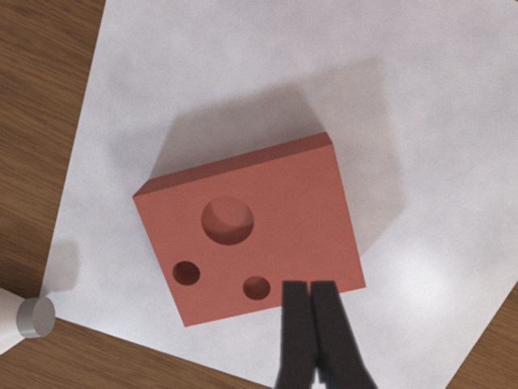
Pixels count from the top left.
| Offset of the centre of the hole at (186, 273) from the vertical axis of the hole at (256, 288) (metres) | 0.05 |
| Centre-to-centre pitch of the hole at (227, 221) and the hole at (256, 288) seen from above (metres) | 0.06 |
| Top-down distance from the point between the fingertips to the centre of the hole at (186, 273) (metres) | 0.11 |
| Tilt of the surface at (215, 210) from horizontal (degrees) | 0 |
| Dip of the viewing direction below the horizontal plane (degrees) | 70 |
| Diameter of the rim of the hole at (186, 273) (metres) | 0.02 |
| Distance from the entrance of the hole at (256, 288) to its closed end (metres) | 0.01 |
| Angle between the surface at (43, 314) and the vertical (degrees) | 0 |
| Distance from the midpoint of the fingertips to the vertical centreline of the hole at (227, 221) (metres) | 0.06 |
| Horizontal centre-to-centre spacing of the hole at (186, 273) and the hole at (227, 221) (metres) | 0.05 |
